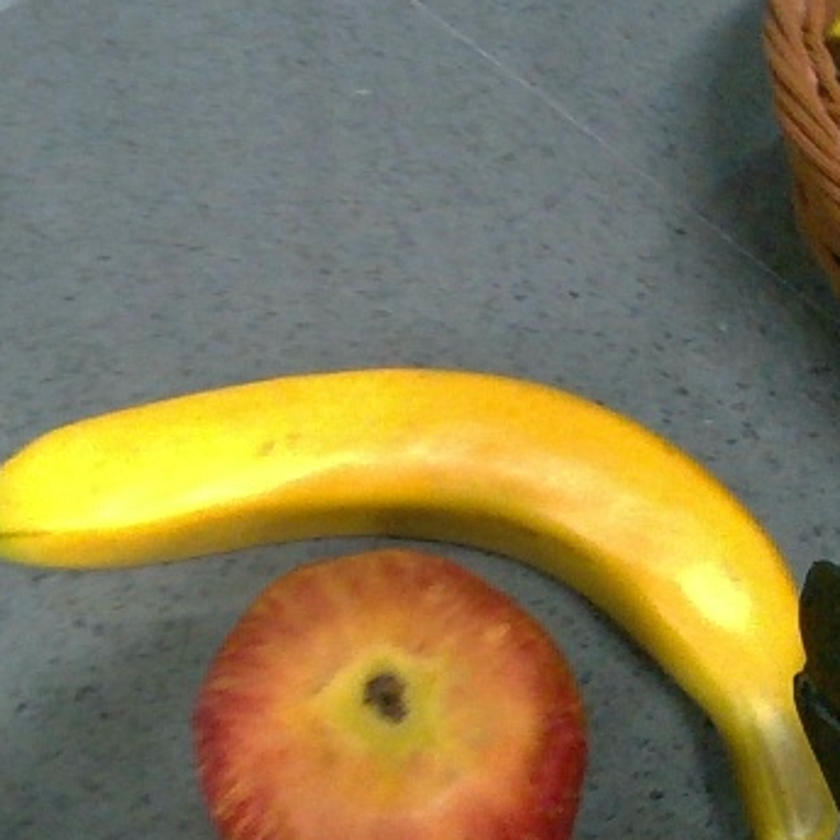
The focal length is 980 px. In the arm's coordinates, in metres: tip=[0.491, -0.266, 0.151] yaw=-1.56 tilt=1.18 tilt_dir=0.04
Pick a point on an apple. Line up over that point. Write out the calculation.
Apple: at (387, 741)
Spot straight below the gripper: (368, 753)
Offset right in the image ≈ 0.002 m
Offset up in the image ≈ 0.002 m
Image right, in the arm's axes = (cos(yaw), sin(yaw)) = (cos(-1.56), sin(-1.56)) = (0.011, -1.000)
Image up, in the arm's axes = (-sin(yaw), cos(yaw)) = (1.000, 0.011)
Move = offset right × image right + offset up × image up = 0.002 × (0.011, -1.000) + 0.002 × (1.000, 0.011) = (0.002, -0.002) m
Target = tip + move = (0.491, -0.266) + (0.002, -0.002) = (0.493, -0.268) m
Distance to move = √(0.002² + (-0.002)²) = 0.003 m
Lined up to begin with (within 0.02 m)? 0.003 < 0.02, so yes
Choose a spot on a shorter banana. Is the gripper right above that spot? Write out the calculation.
Shorter banana: at (409, 470)
Spot straight below the gripper: (368, 753)
Offset right in the image ≈ 0.011 m
Offset up in the image ≈ 0.066 m
Image right, in the arm's axes = (cos(yaw), sin(yaw)) = (cos(-1.56), sin(-1.56)) = (0.011, -1.000)
Image up, in the arm's axes = (-sin(yaw), cos(yaw)) = (1.000, 0.011)
Move = offset right × image right + offset up × image up = 0.011 × (0.011, -1.000) + 0.066 × (1.000, 0.011) = (0.066, -0.010) m
Target = tip + move = (0.491, -0.266) + (0.066, -0.010) = (0.557, -0.276) m
Distance to move = √(0.066² + (-0.010)²) = 0.067 m
Lined up (within 0.02 m)? 0.067 ≥ 0.02, so no
